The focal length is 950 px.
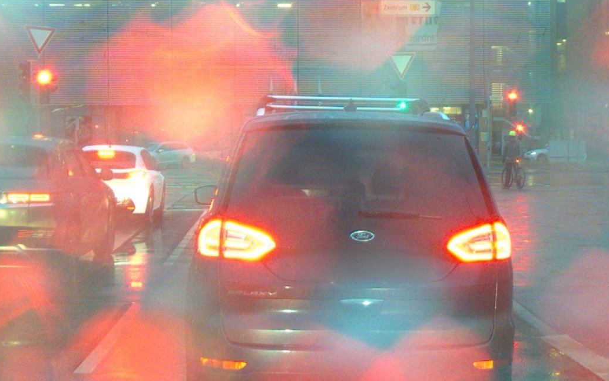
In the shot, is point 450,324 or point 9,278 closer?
point 450,324

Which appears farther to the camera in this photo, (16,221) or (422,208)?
(16,221)

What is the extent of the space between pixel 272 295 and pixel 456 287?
2.99 feet

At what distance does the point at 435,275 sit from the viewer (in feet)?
15.5

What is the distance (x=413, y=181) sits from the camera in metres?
4.71

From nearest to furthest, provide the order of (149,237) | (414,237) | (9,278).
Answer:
(414,237) < (9,278) < (149,237)

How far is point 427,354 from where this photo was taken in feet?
15.4

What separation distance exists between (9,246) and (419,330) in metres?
6.31

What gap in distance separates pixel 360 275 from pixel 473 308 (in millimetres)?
584

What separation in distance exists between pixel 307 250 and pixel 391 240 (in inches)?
16.7

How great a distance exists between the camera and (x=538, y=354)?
15.5 ft

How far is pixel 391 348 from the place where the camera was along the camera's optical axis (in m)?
4.67

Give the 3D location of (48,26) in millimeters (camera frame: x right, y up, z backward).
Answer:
(-6884, 4219, -25711)

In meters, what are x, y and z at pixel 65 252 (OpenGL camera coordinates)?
(-2.48, -0.61, -10.04)

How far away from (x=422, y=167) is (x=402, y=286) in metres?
0.57

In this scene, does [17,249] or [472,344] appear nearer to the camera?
[472,344]

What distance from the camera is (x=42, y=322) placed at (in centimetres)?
986

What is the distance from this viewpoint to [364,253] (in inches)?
188

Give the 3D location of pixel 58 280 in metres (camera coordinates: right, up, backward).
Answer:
(-2.55, -0.88, -10.01)

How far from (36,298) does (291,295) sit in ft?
19.1

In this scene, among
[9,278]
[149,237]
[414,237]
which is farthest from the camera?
[149,237]

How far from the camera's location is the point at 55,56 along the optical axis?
84.7ft

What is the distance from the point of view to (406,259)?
4.75m
